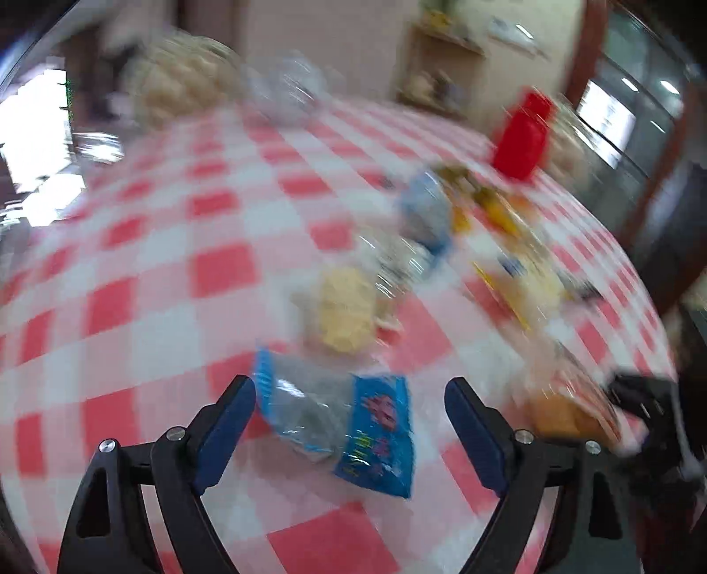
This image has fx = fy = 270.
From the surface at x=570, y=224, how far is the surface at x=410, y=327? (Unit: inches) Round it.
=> About 20 inches
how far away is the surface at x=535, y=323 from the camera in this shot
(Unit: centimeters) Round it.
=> About 22 centimeters
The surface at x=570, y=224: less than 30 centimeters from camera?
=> No
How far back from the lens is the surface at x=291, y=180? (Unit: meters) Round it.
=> About 0.31 meters
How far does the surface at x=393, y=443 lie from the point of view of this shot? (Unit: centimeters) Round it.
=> About 11 centimeters
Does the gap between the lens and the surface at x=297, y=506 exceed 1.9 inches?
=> Yes
